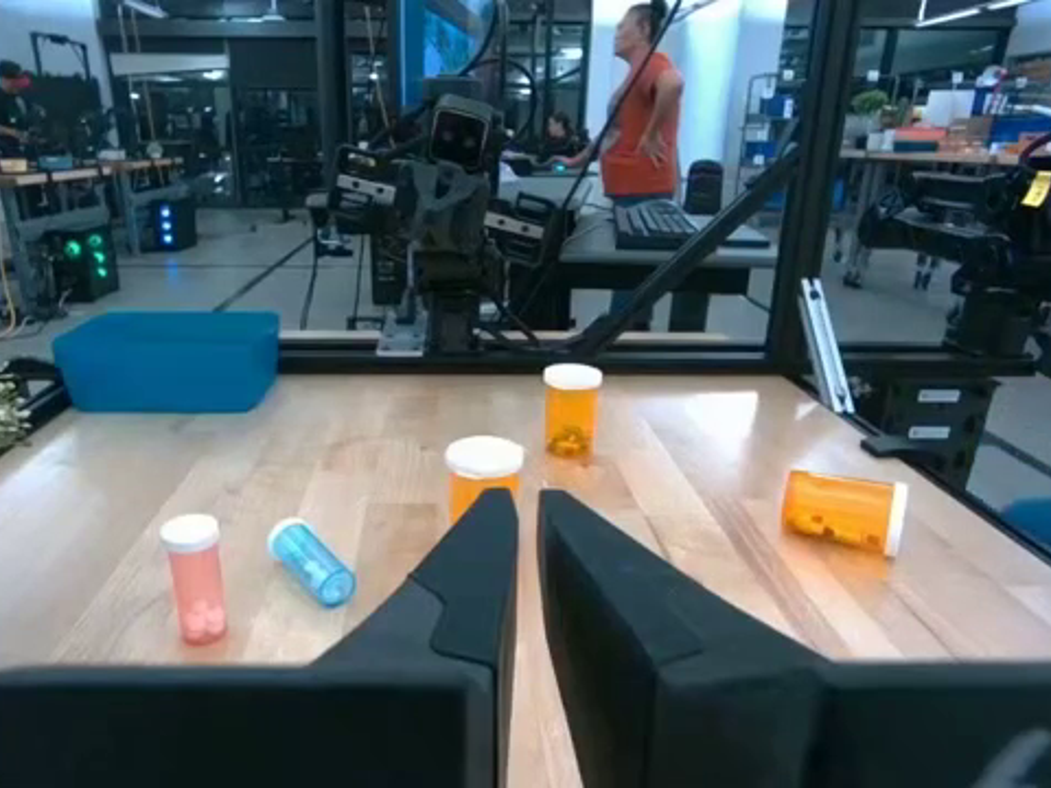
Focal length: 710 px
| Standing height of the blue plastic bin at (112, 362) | 2.6 inches. |
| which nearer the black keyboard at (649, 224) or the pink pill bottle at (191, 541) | The pink pill bottle. |
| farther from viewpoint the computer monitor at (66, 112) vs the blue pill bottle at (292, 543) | The computer monitor. |
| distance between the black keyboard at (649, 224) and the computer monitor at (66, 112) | 159.7 inches. |
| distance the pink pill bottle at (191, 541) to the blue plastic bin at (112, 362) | 14.1 inches. |
